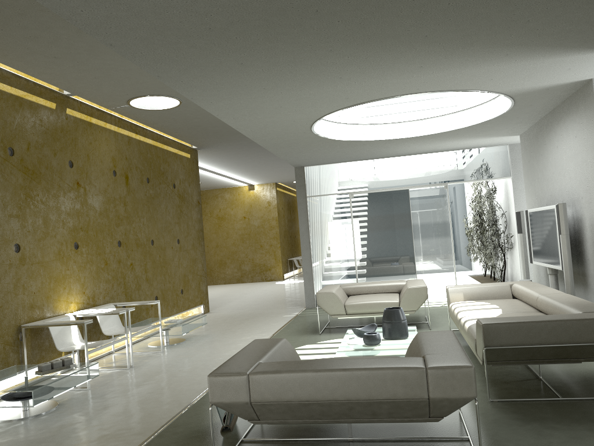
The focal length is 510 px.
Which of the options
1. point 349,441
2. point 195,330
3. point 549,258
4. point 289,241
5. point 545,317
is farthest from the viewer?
point 289,241

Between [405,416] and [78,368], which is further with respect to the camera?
[78,368]

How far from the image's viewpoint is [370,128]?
765cm

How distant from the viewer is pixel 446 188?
30.5 ft

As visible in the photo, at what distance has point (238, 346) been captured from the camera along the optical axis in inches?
259

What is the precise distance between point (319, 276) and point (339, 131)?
10.9 feet

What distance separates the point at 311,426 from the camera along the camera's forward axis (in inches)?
141

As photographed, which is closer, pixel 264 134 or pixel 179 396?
pixel 179 396

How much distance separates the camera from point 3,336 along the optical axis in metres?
5.00

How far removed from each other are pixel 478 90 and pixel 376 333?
107 inches

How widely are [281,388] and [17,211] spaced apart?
12.8ft

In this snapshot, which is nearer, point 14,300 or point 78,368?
point 78,368

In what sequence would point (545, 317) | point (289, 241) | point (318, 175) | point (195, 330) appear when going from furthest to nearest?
point (289, 241)
point (318, 175)
point (195, 330)
point (545, 317)

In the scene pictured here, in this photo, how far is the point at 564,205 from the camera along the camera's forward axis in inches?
220

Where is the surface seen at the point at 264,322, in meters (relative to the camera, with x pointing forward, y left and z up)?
(8.44, 0.54, -1.63)

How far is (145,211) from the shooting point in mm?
8108

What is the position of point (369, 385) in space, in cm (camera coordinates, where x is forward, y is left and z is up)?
(276, -39, -87)

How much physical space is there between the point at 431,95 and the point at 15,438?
5.61m

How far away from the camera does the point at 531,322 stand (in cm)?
374

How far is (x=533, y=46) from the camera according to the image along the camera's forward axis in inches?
164

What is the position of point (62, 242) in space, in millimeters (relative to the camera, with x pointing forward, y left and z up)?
(6023, 2740, -228)

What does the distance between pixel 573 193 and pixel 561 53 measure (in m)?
2.26

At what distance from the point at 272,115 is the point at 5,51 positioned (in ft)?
8.77
